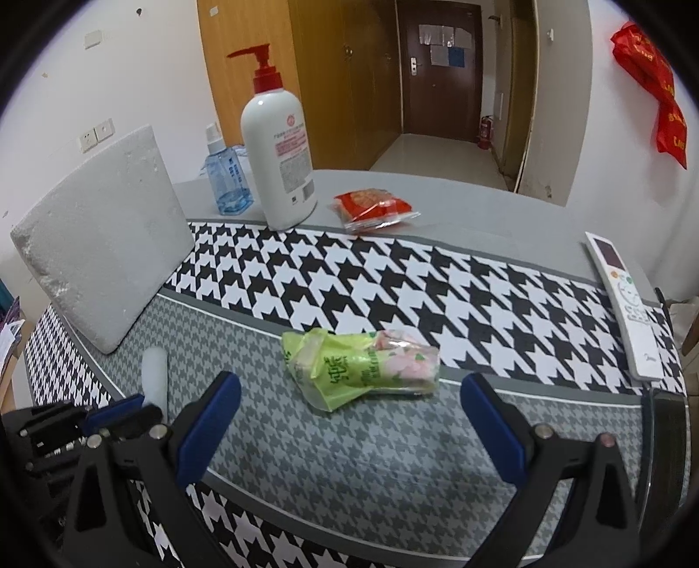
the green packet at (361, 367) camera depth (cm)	12
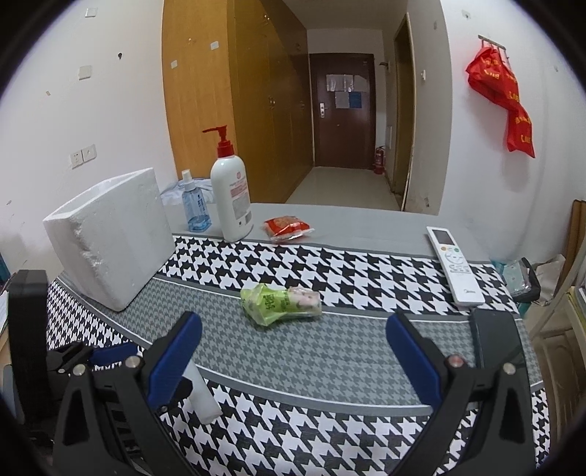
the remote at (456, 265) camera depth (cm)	26
